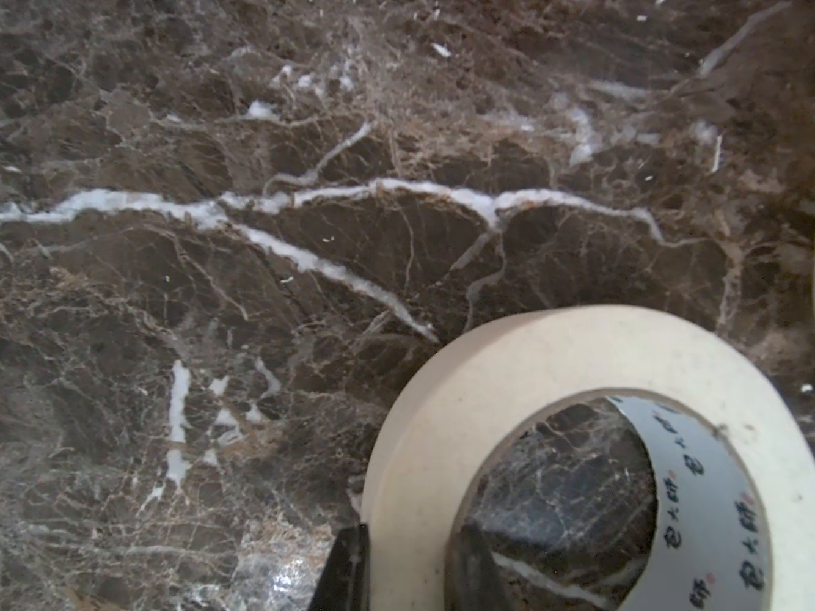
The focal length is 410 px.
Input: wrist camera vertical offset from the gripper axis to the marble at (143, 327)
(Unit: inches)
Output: up 0.7
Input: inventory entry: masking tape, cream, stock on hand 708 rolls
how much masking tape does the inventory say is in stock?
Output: 708 rolls
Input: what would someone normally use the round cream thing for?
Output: It's tape, so it's normally used for sticking, sealing or masking things.
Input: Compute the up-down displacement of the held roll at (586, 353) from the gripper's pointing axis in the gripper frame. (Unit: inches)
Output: up 1.5
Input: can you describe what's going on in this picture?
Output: A cream-colored roll of tape sits at the lower right, with dark gripper fingers at the bottom edge on either side of its rim. Behind it is a shiny brown stone-look surface with white veins running across it.
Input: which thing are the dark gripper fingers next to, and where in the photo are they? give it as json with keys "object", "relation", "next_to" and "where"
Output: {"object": "dark gripper fingers", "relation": "on either side of", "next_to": "rim of the tape roll", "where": "bottom edge of the photo"}
